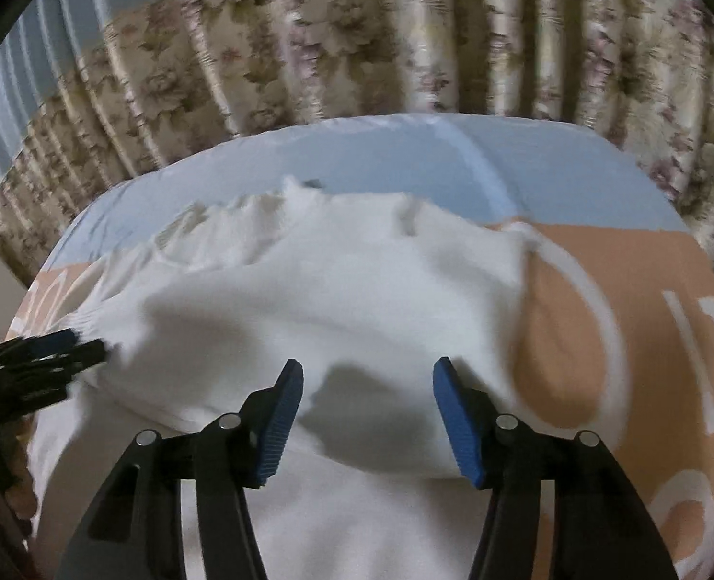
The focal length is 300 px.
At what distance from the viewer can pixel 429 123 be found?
30.0 centimetres

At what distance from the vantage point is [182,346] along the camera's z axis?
0.513 ft

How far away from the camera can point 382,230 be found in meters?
0.184

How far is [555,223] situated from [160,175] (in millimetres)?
541

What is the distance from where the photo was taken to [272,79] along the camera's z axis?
0.508m

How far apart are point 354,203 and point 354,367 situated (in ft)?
0.400

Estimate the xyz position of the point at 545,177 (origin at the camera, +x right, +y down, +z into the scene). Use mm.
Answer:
(166, -101, 211)

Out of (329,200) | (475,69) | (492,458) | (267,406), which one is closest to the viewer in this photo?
(492,458)

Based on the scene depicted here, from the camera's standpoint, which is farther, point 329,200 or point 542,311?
point 329,200

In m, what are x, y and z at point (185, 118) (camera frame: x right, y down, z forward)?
(-0.419, -0.417, 0.541)

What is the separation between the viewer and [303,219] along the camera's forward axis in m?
0.213

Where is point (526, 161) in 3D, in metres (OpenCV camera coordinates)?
(0.160, -0.123, 0.228)

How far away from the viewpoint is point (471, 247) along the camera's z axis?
0.165 meters

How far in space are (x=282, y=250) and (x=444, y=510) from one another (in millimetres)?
178

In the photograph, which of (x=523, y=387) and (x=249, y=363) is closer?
(x=523, y=387)

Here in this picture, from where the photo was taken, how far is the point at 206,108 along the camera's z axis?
56.3cm

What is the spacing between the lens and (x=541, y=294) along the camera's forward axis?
0.475 feet

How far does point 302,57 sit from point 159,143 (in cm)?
40.4

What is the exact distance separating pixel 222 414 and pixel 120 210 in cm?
44.5

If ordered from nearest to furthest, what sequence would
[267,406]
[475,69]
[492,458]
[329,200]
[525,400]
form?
[492,458], [267,406], [525,400], [329,200], [475,69]

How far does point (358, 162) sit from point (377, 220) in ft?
0.372

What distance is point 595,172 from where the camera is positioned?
0.690 feet

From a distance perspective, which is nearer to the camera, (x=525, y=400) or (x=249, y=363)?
(x=525, y=400)
